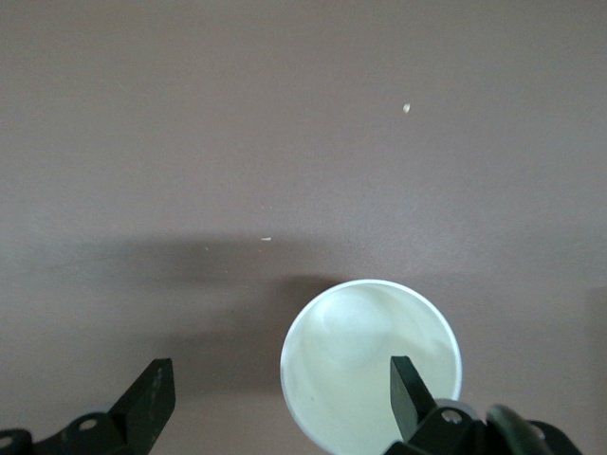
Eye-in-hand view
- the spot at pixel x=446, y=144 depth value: 24.3 cm.
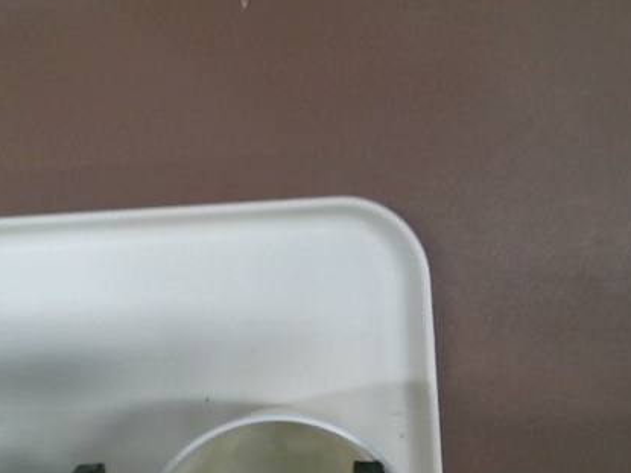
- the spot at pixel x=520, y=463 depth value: 23.3 cm.
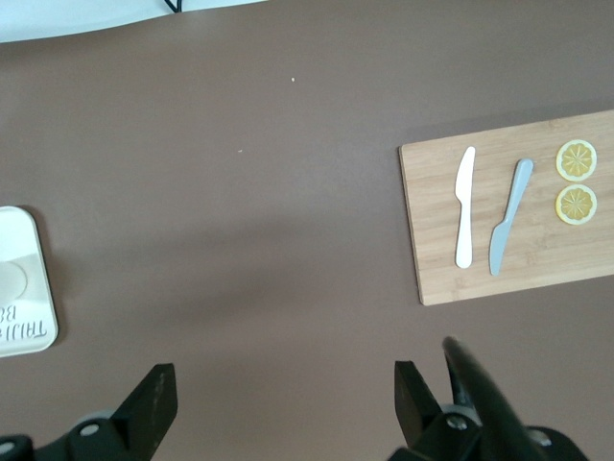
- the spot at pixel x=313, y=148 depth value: 54.0 cm.
